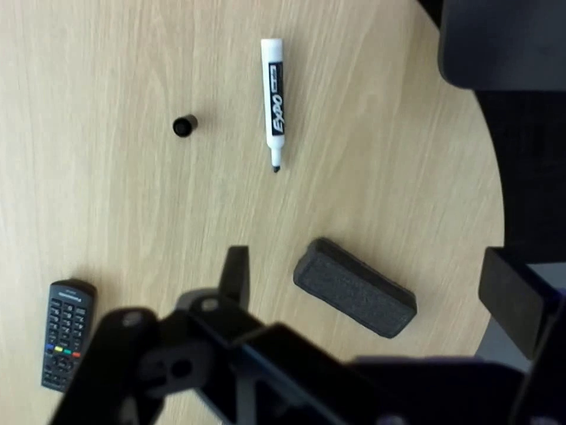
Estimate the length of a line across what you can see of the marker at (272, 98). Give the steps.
Actual size ≈ 12.1 cm
Edge pixels: (271, 39), (275, 172)
Size in pixels = √((275 − 271)² + (172 − 39)²) = 133 px
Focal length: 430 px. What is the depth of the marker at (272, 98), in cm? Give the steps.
Depth = focal length × actual size ÷ size in pixels = 430 × 12.1 ÷ 133 = 39.1 cm
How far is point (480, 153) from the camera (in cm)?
40.3
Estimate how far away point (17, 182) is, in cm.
46.3
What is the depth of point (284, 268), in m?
0.475
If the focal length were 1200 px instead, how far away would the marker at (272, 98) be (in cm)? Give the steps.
Depth = focal length × actual size ÷ size in pixels = 1200 × 12.1 ÷ 133 = 109.2 cm
